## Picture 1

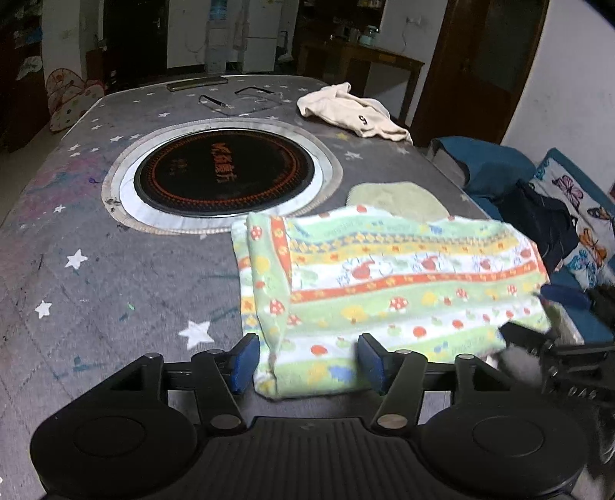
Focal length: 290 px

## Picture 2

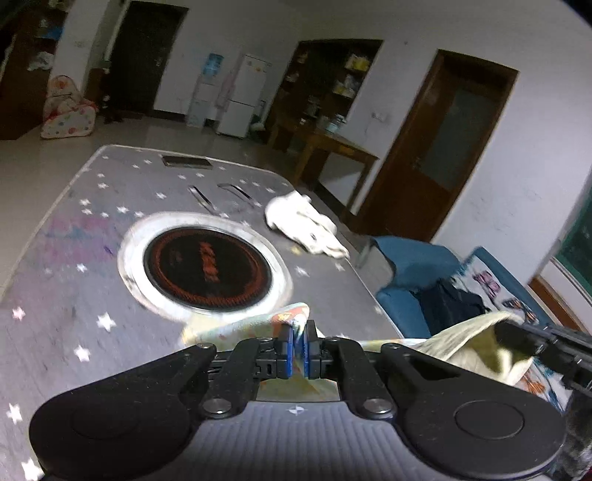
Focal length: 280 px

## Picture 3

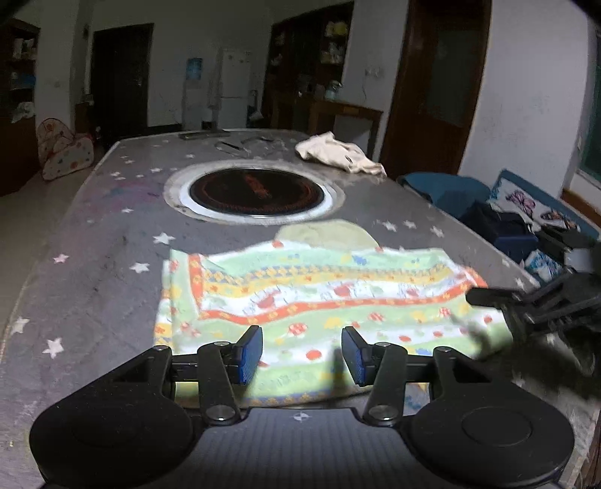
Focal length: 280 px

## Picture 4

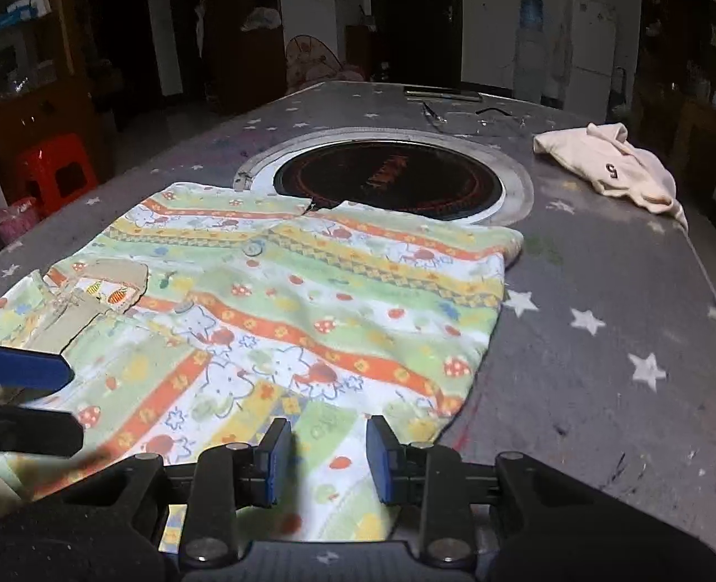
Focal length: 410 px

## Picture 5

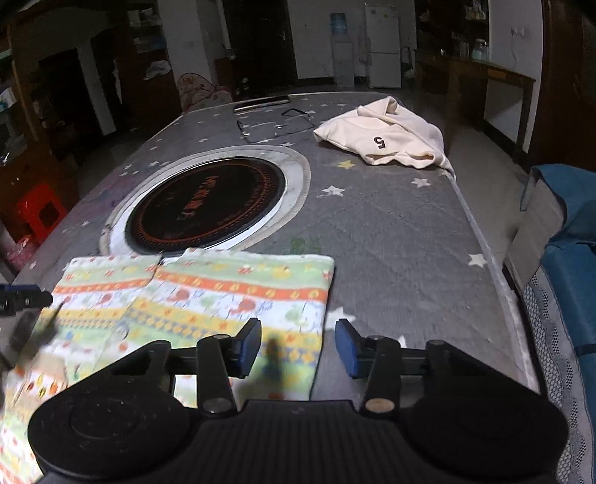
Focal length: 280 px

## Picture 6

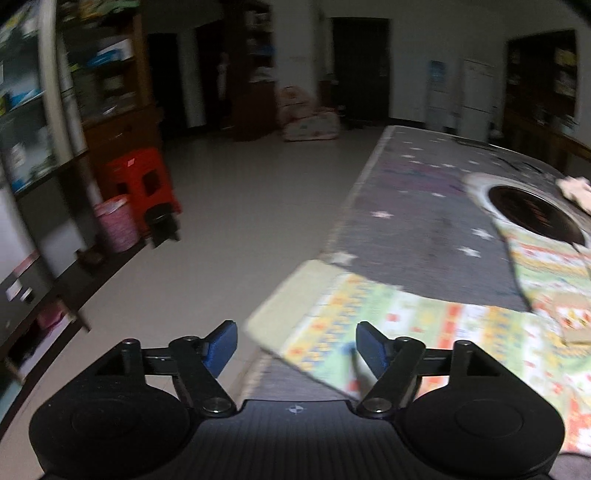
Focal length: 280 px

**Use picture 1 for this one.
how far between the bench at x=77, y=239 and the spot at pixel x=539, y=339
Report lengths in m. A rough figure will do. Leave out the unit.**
0.43

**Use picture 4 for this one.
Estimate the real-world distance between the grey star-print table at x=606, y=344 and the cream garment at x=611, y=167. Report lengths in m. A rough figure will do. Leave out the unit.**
0.31

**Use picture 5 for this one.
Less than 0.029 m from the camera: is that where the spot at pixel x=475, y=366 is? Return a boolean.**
false

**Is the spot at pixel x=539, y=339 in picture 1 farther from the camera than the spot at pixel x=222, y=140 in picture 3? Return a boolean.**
false

